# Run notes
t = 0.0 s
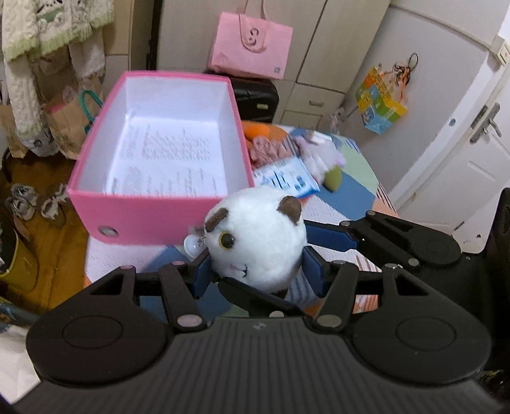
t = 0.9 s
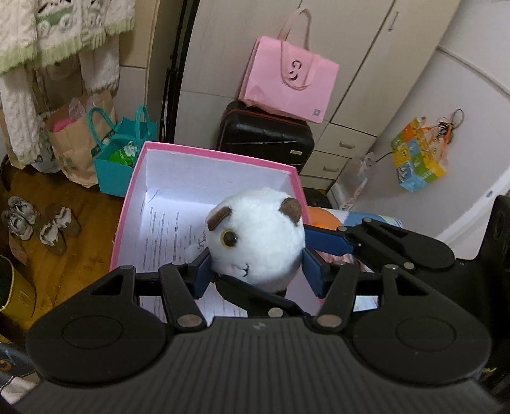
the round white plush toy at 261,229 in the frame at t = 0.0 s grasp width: 60 millimetres
